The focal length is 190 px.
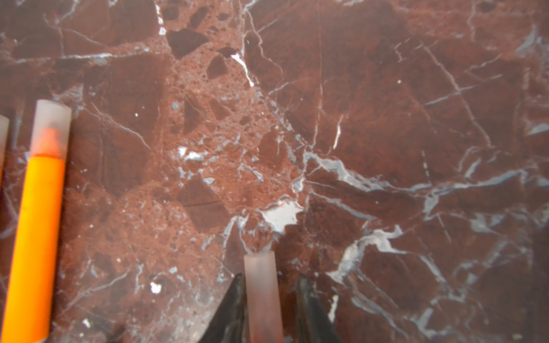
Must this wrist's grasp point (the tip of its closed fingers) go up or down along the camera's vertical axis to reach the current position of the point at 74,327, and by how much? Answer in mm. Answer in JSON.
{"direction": "down", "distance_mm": 29}

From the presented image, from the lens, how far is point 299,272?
0.10m

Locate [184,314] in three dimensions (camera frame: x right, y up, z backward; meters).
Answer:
(-0.043, -0.069, -0.101)

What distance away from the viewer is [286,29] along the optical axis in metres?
0.13

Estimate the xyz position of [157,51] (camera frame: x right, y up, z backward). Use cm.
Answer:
(-7.8, 8.1, -13.7)

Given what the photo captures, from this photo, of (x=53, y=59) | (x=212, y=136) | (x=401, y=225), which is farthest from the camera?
(x=53, y=59)

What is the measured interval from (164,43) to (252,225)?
0.14m

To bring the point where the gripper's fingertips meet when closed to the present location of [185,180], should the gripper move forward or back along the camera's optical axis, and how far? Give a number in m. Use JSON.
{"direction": "forward", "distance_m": 0.021}

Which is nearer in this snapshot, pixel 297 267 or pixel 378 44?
pixel 297 267

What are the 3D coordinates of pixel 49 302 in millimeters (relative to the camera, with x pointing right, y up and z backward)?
(-121, -67, -106)

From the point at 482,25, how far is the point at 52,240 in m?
0.28

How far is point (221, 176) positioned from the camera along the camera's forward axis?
0.11 meters

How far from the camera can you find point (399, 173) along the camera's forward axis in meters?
0.10

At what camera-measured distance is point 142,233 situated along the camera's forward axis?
0.11 metres

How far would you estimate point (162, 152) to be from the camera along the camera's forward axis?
121 mm

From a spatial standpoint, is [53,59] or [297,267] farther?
[53,59]

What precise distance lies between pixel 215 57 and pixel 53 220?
13.6 cm

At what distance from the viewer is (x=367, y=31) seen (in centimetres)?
12.2

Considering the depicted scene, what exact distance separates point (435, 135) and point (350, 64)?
6.1cm

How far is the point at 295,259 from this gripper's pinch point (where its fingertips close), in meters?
0.02

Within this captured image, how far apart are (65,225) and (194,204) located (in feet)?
0.27

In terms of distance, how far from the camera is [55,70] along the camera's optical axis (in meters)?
0.14

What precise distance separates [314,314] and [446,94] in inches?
5.08

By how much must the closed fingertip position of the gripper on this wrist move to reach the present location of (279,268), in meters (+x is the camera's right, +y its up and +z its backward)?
(0.007, 0.004, -0.006)

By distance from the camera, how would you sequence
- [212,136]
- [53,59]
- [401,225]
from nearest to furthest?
[401,225] → [212,136] → [53,59]

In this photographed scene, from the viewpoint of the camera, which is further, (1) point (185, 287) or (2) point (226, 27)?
(2) point (226, 27)
